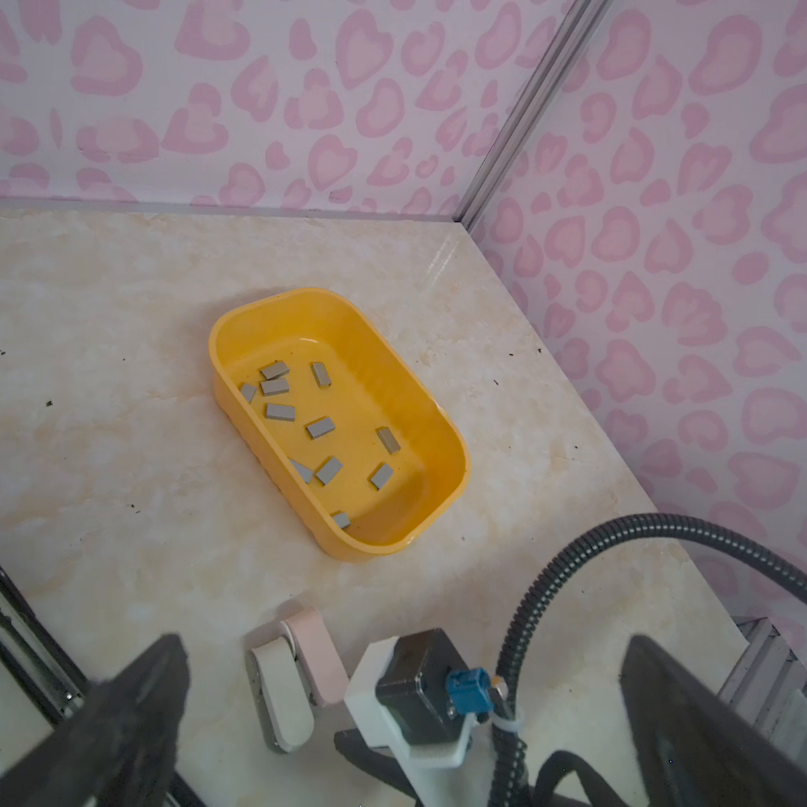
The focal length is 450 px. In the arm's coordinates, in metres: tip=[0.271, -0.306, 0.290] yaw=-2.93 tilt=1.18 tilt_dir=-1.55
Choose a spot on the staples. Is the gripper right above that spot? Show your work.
Staples: pixel (323, 426)
Going straight down, the gripper lands at: (211, 749)
Offset right in the image: about 0.045 m
Offset up in the image: about 0.243 m
Image right, in the arm's axes = (cos(yaw), sin(yaw)) = (cos(-2.93), sin(-2.93)) = (-0.978, -0.210)
Image up, in the arm's axes = (-sin(yaw), cos(yaw)) = (0.210, -0.978)
Move = offset right * image right + offset up * image up = 0.045 * (-0.978, -0.210) + 0.243 * (0.210, -0.978) = (0.007, -0.247) m
Goal = tip + move = (0.271, -0.306) + (0.007, -0.247) = (0.278, -0.553) m
Distance to move = sqrt(0.007^2 + (-0.247)^2) = 0.247 m
Lined up (within 0.02 m)? 0.247 >= 0.02, so no
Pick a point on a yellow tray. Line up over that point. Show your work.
Yellow tray: pixel (219, 335)
Going straight down, the gripper lands at: (211, 749)
Offset right in the image: about -0.066 m
Offset up in the image: about 0.268 m
Image right, in the arm's axes = (cos(yaw), sin(yaw)) = (cos(-2.93), sin(-2.93)) = (-0.978, -0.210)
Image up, in the arm's axes = (-sin(yaw), cos(yaw)) = (0.210, -0.978)
Move = offset right * image right + offset up * image up = -0.066 * (-0.978, -0.210) + 0.268 * (0.210, -0.978) = (0.121, -0.248) m
Goal = tip + move = (0.271, -0.306) + (0.121, -0.248) = (0.392, -0.554) m
Distance to move = sqrt(0.121^2 + (-0.248)^2) = 0.276 m
Lined up before the move (within 0.02 m)? 0.276 >= 0.02, so no
